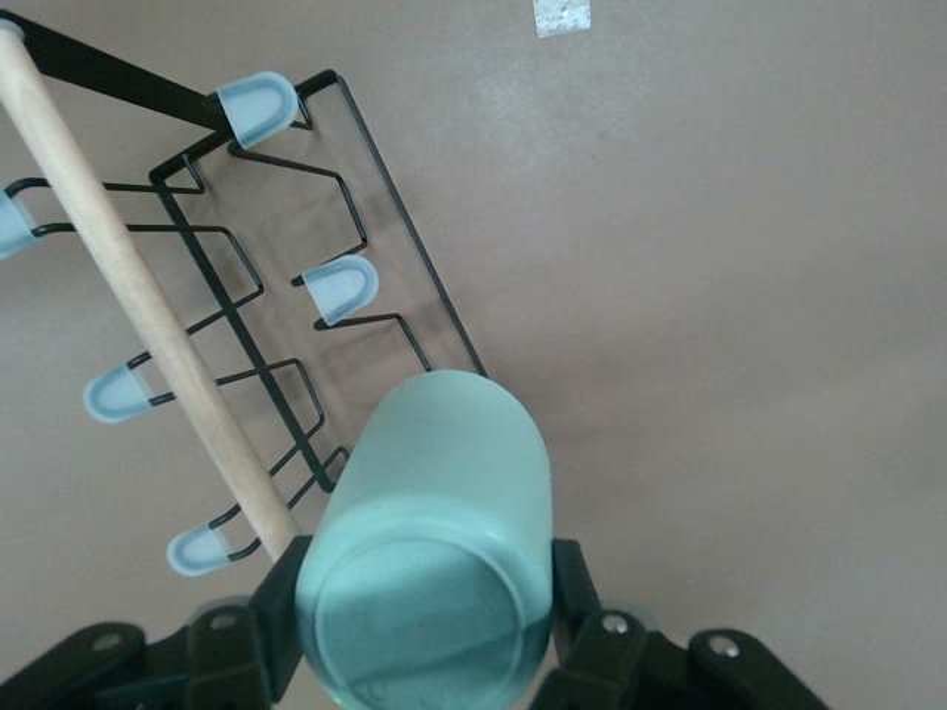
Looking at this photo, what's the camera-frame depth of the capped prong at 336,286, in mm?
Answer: 207
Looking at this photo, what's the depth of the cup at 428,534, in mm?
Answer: 114
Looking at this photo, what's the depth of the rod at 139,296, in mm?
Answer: 184
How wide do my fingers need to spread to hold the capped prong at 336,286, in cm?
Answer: 2.5
